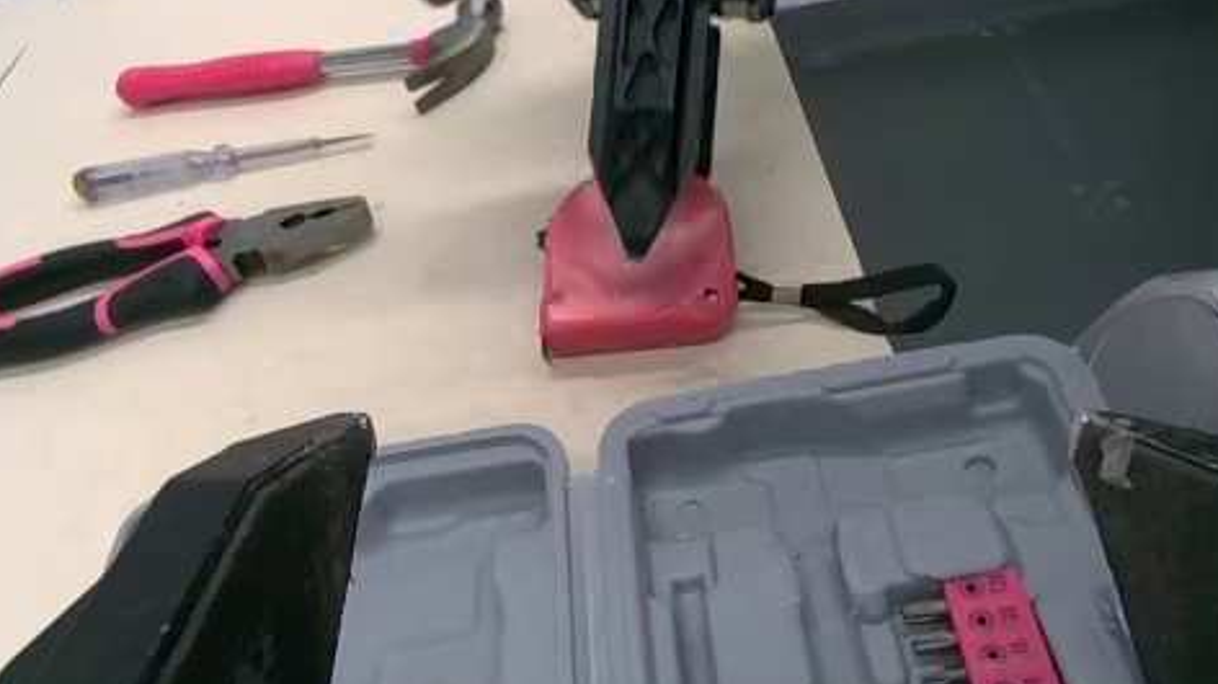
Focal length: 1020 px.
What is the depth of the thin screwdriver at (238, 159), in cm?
43.3
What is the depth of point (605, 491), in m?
0.240
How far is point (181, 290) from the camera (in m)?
0.350
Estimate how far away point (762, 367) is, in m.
0.286
